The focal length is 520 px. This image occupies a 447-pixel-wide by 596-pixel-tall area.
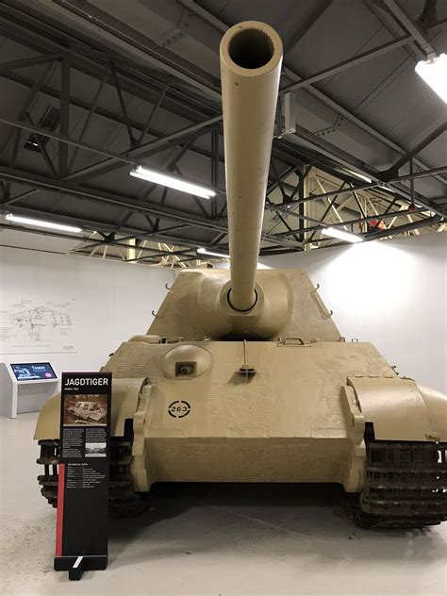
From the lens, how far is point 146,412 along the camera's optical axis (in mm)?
4762

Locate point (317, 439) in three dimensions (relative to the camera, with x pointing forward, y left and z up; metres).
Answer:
(4.58, -0.83, -1.26)

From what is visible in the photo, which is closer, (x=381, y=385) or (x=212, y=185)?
(x=381, y=385)

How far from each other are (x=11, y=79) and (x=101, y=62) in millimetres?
1526

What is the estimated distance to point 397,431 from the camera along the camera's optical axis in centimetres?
440

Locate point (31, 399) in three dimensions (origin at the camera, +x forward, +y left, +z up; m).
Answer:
(13.02, 4.85, -2.56)

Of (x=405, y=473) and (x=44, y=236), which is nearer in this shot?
(x=405, y=473)

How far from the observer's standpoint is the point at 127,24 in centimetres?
545

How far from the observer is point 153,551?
4.80m

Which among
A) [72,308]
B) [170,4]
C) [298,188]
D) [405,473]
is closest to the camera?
[405,473]

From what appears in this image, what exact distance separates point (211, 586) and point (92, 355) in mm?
11587

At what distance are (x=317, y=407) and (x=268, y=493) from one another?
224cm

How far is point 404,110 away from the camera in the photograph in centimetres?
843

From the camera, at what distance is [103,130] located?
991cm

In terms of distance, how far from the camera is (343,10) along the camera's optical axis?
6230 millimetres

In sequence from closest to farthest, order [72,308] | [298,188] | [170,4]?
1. [170,4]
2. [298,188]
3. [72,308]

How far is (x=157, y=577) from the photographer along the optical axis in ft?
14.0

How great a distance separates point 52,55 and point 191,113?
10.1 feet

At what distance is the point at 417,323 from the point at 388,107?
19.7 feet

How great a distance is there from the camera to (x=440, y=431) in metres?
4.44

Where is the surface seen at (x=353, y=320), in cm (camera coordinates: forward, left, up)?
(1390, -350, -60)

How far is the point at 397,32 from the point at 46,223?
8079 millimetres

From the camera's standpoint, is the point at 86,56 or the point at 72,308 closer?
the point at 86,56
